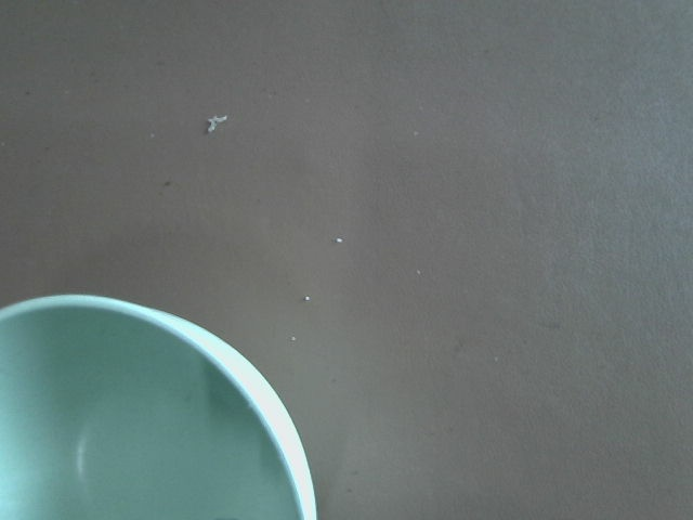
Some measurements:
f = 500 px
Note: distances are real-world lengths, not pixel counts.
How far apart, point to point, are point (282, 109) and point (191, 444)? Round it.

5 inches.

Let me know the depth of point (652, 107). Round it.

7 inches.

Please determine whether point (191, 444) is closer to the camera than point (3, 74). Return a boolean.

True

